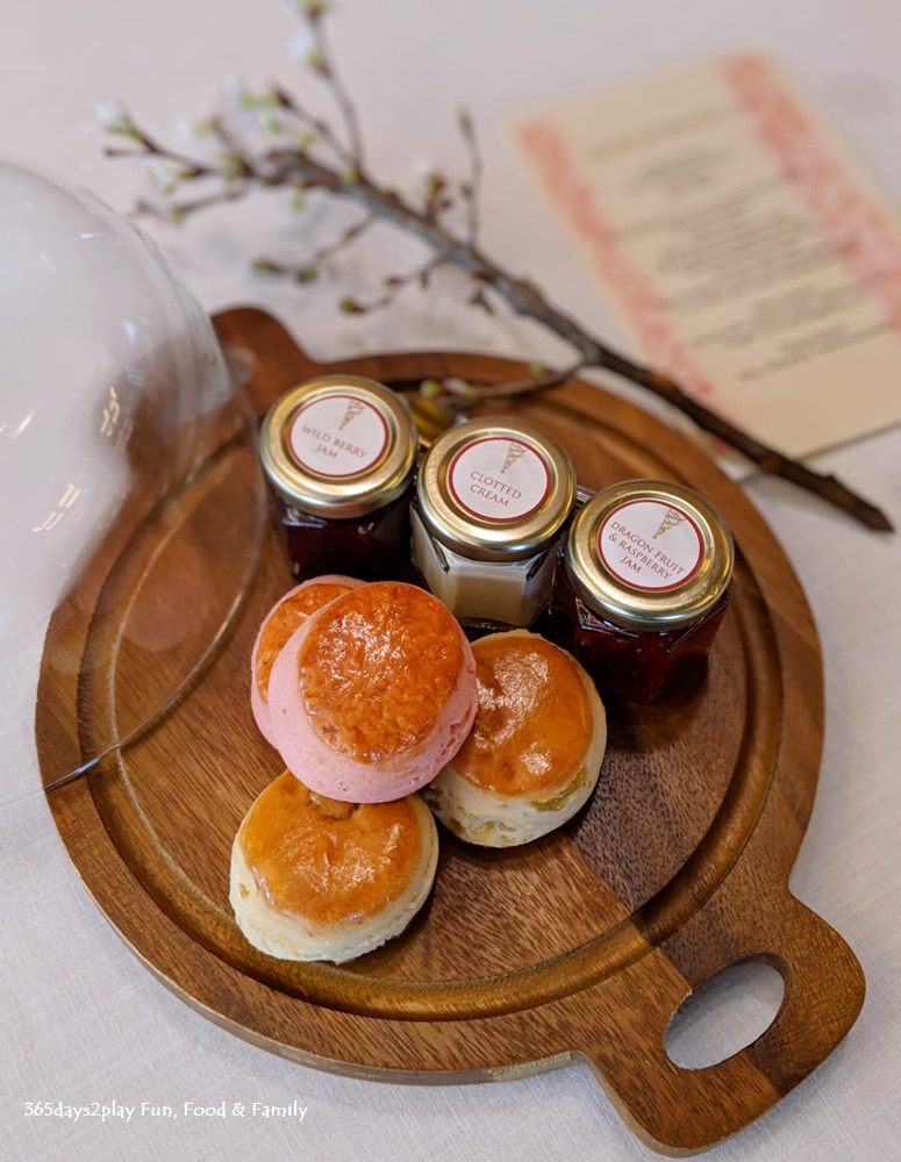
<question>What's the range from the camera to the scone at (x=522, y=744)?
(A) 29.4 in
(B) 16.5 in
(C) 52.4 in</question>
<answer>B</answer>
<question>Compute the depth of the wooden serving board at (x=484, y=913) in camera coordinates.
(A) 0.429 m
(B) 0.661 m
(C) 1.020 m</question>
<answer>A</answer>
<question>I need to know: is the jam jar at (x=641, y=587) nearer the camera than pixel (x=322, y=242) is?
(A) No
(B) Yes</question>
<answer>B</answer>
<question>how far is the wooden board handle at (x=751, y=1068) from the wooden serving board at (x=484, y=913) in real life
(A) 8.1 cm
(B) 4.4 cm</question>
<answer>A</answer>
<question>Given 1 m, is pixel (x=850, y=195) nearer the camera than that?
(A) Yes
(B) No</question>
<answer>A</answer>
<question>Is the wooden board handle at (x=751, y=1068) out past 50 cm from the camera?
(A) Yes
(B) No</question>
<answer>B</answer>
